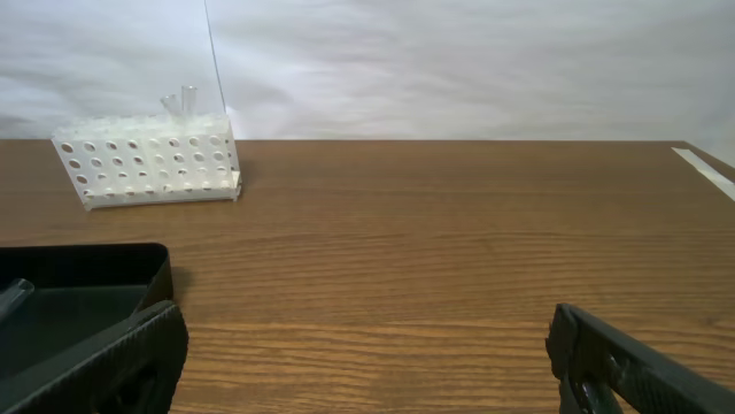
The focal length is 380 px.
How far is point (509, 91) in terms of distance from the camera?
23.09 inches

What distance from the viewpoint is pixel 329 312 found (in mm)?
320

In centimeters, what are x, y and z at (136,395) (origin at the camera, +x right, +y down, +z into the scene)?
(-5.1, 4.1, 8.4)

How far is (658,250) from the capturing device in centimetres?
39.4

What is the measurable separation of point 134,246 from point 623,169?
63.1 centimetres

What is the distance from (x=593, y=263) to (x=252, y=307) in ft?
1.088

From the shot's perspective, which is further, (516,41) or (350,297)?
(516,41)

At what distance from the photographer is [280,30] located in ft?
1.768

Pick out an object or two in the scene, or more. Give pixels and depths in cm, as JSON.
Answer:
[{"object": "white wall", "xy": [459, 69], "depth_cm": 56.7}, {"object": "rack", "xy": [151, 163], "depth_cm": 43.8}]

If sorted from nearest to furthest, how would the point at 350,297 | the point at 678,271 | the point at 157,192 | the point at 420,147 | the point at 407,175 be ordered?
the point at 350,297, the point at 678,271, the point at 157,192, the point at 407,175, the point at 420,147

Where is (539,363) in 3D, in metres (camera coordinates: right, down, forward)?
(0.130, 0.115, 0.280)

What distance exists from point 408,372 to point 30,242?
418 millimetres

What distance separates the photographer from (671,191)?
1.639ft

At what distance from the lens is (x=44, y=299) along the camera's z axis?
1.065 ft

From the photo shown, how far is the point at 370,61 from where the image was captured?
0.561 m

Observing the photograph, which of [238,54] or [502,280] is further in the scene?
[238,54]

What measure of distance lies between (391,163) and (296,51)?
217 millimetres

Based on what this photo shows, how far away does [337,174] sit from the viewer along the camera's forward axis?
1.739 feet
